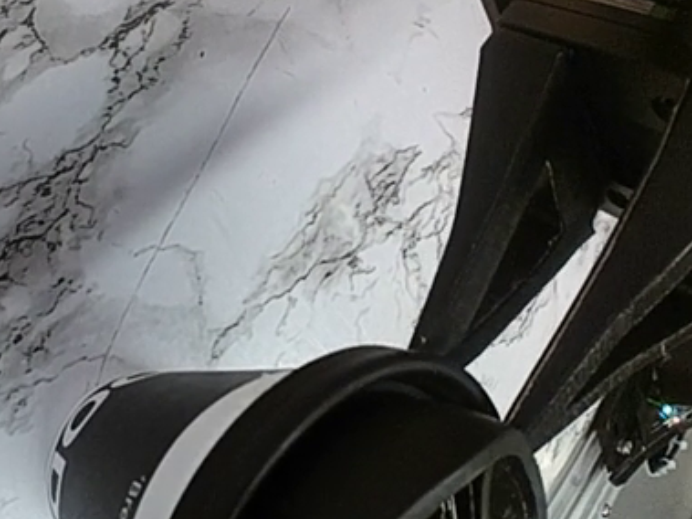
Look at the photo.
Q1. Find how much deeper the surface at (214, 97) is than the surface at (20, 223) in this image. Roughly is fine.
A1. 5 centimeters

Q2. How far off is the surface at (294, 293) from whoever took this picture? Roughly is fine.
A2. 23 centimeters

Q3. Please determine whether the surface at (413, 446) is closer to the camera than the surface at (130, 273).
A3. Yes

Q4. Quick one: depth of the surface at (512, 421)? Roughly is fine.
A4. 11 centimeters

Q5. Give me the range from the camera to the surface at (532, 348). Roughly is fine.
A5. 33 centimeters

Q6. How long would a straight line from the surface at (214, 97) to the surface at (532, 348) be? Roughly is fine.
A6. 22 centimeters

